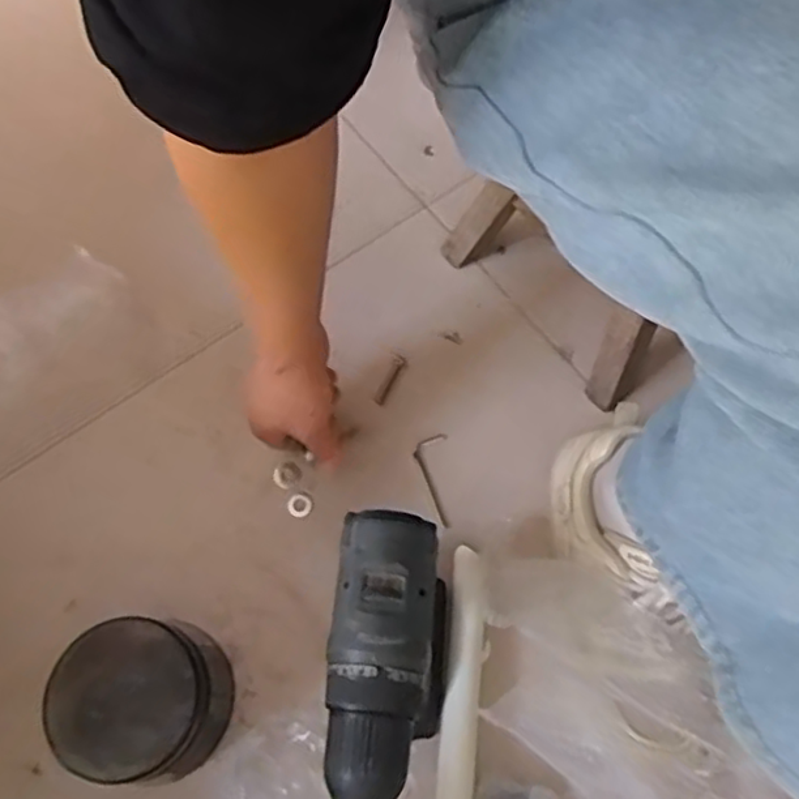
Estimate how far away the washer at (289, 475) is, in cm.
65.1
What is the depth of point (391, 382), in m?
0.67
